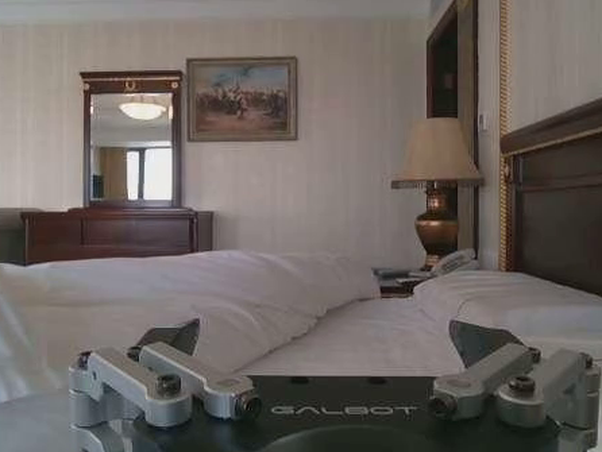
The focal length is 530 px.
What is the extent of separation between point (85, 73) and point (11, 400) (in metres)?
3.427

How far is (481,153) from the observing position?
96.15 inches

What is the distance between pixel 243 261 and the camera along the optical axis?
119.1cm

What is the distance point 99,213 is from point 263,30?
165.9 cm

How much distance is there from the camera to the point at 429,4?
3518 millimetres

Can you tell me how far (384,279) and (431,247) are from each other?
0.380 metres

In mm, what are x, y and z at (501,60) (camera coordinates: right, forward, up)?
(818, 2134, 679)

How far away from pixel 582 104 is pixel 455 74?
2.038 metres

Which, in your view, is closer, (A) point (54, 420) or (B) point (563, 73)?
(A) point (54, 420)

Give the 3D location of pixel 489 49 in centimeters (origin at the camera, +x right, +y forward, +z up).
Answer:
(83.4, 231.5, 78.4)

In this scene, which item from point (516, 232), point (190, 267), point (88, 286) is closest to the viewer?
point (88, 286)

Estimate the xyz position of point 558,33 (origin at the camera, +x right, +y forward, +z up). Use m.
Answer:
(0.806, 1.633, 0.606)

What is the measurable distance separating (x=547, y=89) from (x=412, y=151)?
29.98 inches

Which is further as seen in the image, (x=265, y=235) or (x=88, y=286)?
(x=265, y=235)

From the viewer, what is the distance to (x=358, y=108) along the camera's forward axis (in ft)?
11.901

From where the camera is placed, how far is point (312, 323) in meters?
1.370

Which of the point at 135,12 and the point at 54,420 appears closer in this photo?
the point at 54,420

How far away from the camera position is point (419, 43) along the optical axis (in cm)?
359.2

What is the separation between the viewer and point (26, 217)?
3274 mm

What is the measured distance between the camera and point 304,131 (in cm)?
364.6

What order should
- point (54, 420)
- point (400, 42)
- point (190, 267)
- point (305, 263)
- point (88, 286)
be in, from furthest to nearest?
point (400, 42), point (305, 263), point (190, 267), point (88, 286), point (54, 420)

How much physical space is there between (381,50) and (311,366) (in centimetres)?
298.0

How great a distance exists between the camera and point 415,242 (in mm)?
3649
